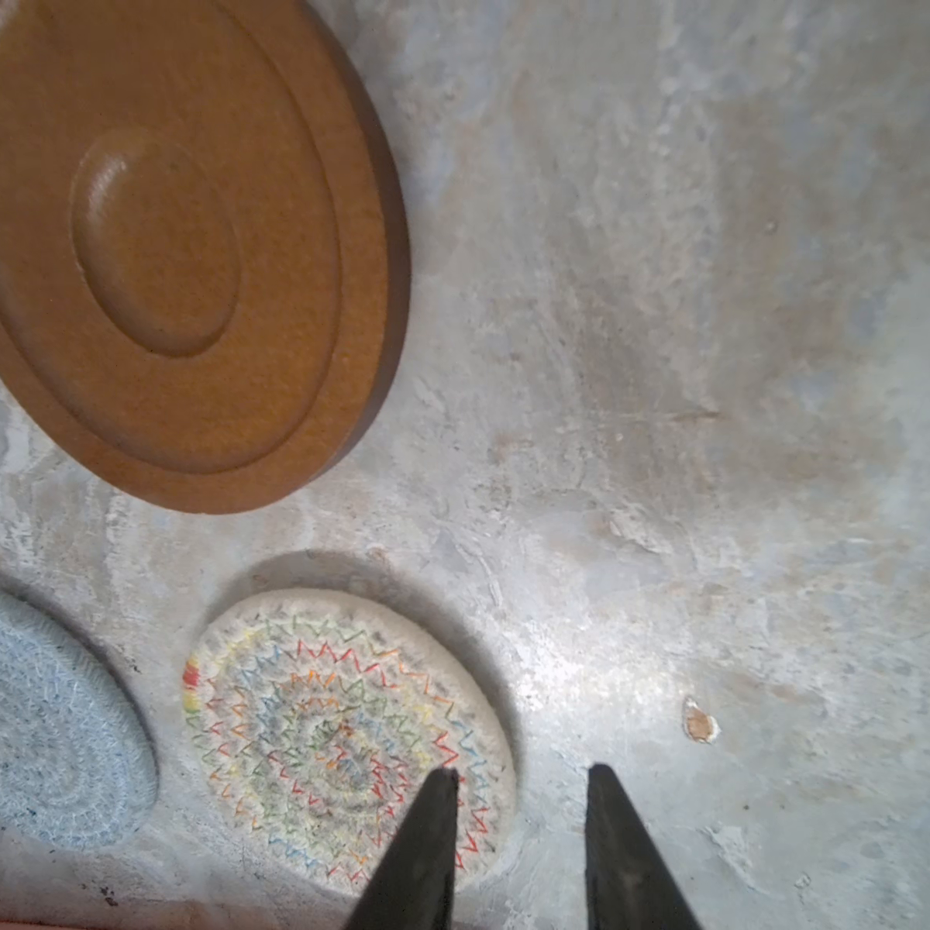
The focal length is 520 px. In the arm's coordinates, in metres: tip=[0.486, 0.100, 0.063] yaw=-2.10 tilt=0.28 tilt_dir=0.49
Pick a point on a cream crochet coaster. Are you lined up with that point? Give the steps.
Cream crochet coaster: at (332, 702)
Spot straight below the gripper: (544, 656)
Error right in the picture ≈ -0.058 m
Error up in the picture ≈ -0.018 m
Picture right, in the arm's axes = (cos(yaw), sin(yaw)) = (cos(-2.10), sin(-2.10)) = (-0.505, -0.863)
Picture up, in the arm's axes = (-sin(yaw), cos(yaw)) = (0.863, -0.505)
Move = error right * picture right + error up * picture up = -0.058 * (-0.505, -0.863) + (-0.018) * (0.863, -0.505) = (0.014, 0.059) m
Target = tip + move = (0.486, 0.100) + (0.014, 0.059) = (0.500, 0.159) m
Length of the move = sqrt(0.014^2 + 0.059^2) = 0.061 m
Lined up (within 0.02 m)? 0.061 >= 0.02, so no
